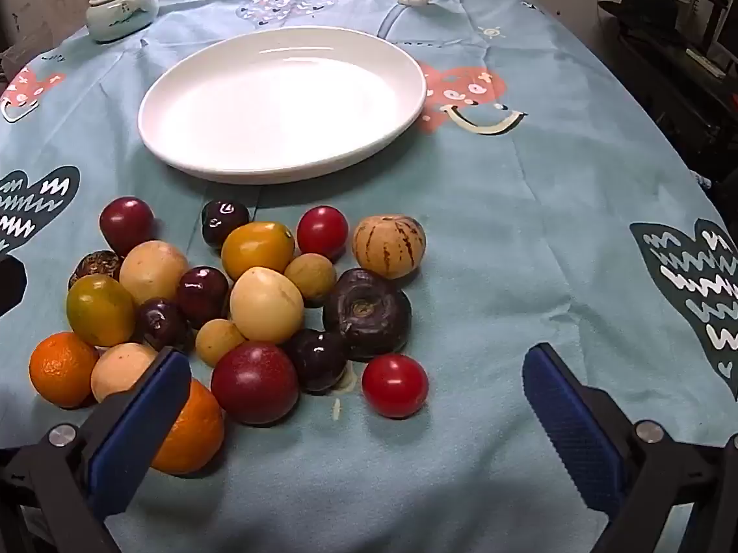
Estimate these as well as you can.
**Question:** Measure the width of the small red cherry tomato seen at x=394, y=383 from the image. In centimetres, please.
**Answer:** Around 3.0 cm across.

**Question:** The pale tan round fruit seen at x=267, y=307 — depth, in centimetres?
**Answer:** Depth: 18.7 cm.

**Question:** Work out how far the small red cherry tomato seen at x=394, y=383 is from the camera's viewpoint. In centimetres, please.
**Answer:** It's roughly 16.9 cm from the lens.

